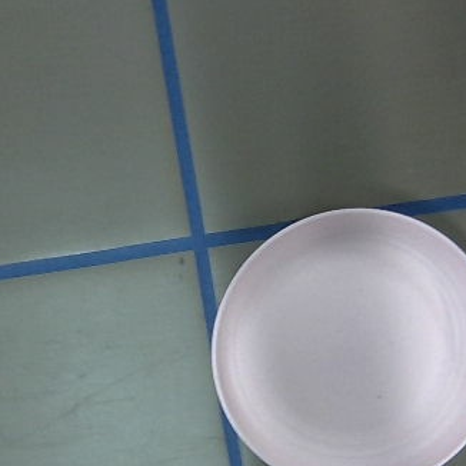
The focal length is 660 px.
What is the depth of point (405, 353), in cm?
48.1
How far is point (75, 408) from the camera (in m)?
0.49
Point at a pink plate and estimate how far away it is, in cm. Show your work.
Position in the image: (358, 338)
Edges: (255, 452), (458, 249)
Size in pixels = √((458 − 255)² + (452 − 249)²) = 287 px
Physical size ≈ 20.0 cm
Depth = focal length × physical size / size in pixels = 660 × 20.0 / 287 = 46.0 cm
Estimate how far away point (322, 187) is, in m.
0.47
